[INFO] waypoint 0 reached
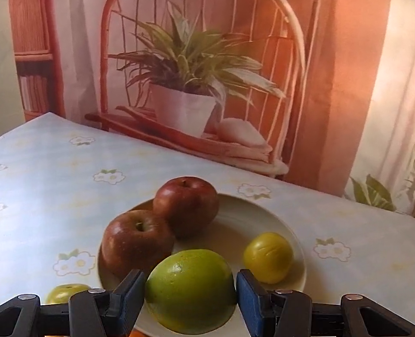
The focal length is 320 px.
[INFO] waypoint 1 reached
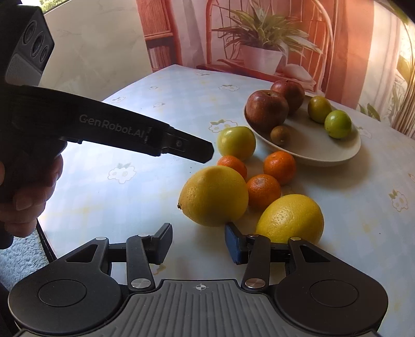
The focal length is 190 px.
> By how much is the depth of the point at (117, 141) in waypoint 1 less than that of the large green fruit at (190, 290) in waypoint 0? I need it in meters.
0.03
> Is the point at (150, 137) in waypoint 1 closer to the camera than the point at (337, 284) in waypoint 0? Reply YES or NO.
YES
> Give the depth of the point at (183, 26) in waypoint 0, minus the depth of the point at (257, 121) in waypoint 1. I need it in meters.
0.27
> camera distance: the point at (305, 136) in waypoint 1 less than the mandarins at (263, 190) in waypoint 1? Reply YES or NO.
NO
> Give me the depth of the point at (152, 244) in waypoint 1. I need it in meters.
0.10
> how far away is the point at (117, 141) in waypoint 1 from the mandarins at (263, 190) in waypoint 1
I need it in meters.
0.14
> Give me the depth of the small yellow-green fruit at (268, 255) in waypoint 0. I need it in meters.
0.28
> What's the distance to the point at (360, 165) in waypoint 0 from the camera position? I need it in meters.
0.52
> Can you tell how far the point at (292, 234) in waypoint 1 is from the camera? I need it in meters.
0.13
